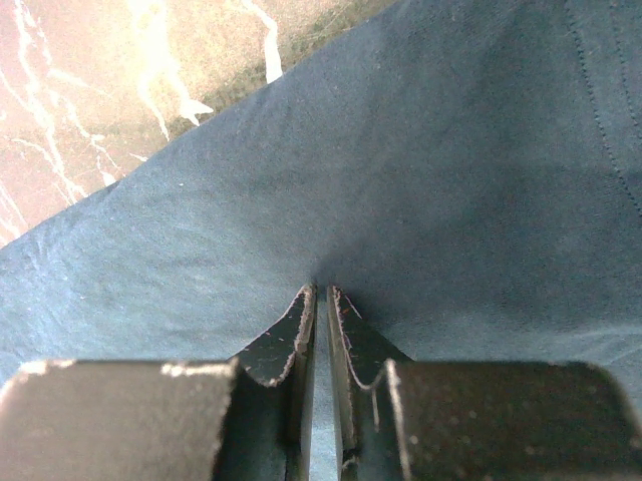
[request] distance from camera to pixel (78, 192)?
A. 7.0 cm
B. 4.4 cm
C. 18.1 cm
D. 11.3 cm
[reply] C. 18.1 cm
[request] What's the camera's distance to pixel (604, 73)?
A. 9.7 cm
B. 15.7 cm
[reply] A. 9.7 cm
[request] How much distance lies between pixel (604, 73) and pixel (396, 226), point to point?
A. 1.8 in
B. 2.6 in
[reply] B. 2.6 in
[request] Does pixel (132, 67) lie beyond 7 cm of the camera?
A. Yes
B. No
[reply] A. Yes
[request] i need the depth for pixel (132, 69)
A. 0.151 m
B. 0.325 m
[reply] A. 0.151 m
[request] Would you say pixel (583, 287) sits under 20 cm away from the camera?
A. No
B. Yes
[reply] B. Yes
